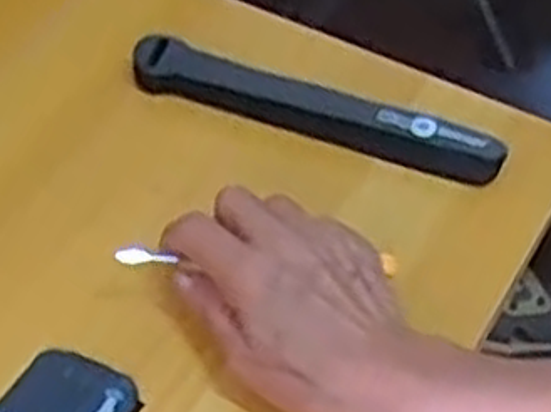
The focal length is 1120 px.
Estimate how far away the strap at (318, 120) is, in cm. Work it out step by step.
Edges: (131, 57), (502, 168)
Actual size ≈ 20.0 cm
Size in the image = √((502 - 131)² + (168 - 57)²) = 387 px
Depth = focal length · actual size / size in the image = 1120 · 20.0 / 387 = 57.9 cm
